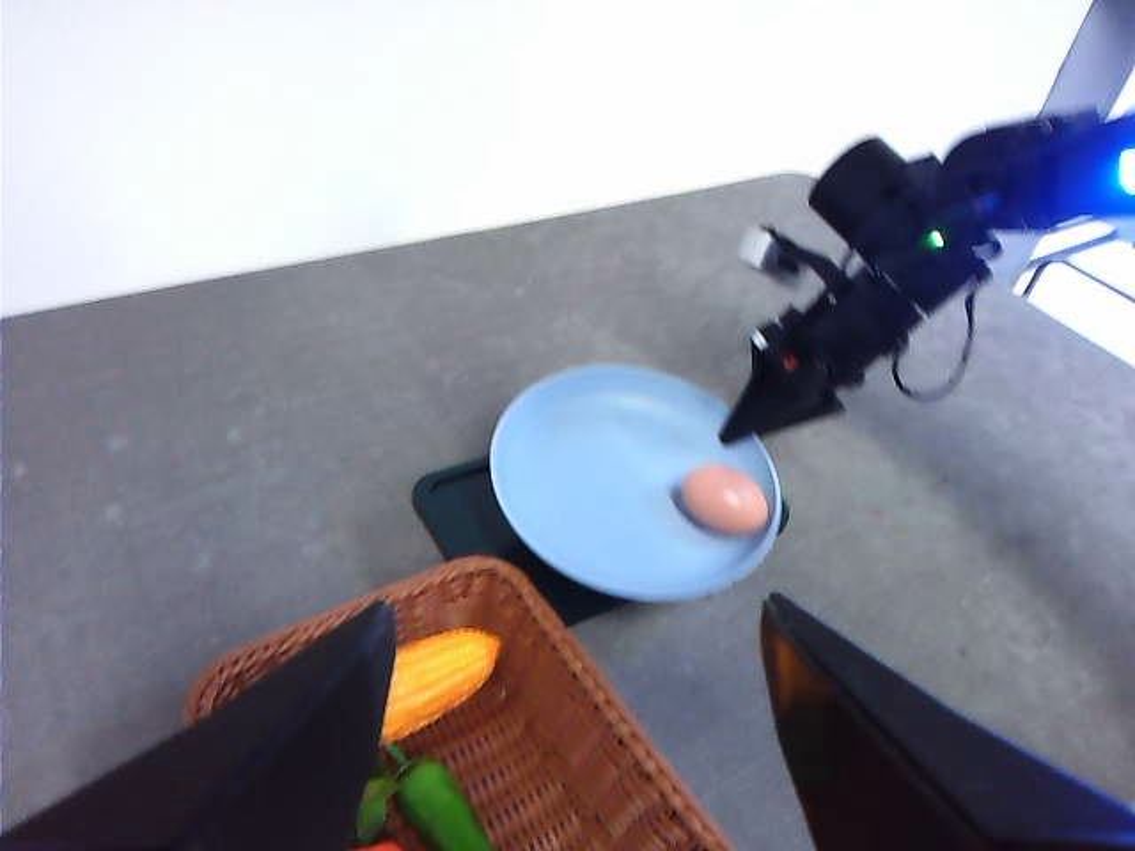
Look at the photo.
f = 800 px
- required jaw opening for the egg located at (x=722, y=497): 63 mm.
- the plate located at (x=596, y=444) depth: 665 mm.
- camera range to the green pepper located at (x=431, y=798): 410 mm.
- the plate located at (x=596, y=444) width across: 221 mm.
